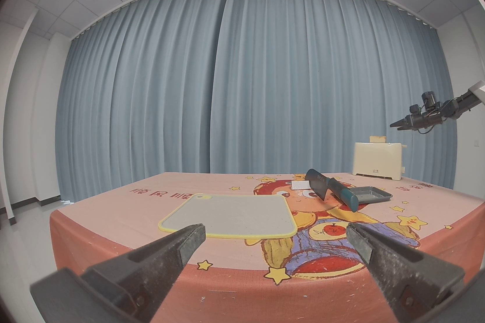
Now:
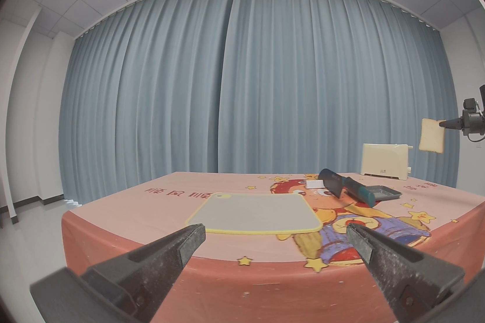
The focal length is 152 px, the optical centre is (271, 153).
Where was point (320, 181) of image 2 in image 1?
[307, 182]
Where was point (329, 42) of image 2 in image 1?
[323, 40]
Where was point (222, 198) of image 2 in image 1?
[201, 199]
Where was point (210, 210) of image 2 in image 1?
[186, 211]
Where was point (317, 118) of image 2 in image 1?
[310, 117]
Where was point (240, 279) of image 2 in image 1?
[197, 283]
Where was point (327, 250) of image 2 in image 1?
[295, 259]
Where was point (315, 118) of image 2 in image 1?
[308, 117]
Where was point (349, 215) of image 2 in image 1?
[330, 219]
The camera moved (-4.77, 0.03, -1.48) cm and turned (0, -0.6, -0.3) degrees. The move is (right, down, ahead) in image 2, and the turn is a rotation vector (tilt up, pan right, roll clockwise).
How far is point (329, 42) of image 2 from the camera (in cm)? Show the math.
Same point in image 1: (323, 40)
Lens distortion: too large to triangulate
Estimated depth: about 120.1 cm
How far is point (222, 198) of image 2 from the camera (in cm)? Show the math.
Same point in image 1: (201, 199)
Lens distortion: too large to triangulate
Estimated depth: about 38.4 cm
